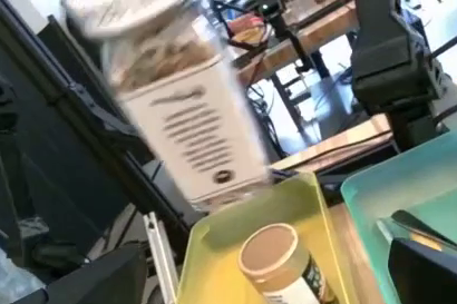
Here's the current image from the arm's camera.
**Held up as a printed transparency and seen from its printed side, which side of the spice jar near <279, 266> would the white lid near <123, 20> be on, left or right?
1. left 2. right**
1

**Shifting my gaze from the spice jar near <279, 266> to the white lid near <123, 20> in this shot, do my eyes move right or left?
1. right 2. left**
2

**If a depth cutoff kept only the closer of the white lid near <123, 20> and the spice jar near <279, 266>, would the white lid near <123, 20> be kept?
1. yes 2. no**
1

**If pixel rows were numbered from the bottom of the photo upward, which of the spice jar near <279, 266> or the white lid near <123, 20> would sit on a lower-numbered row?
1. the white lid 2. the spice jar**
2

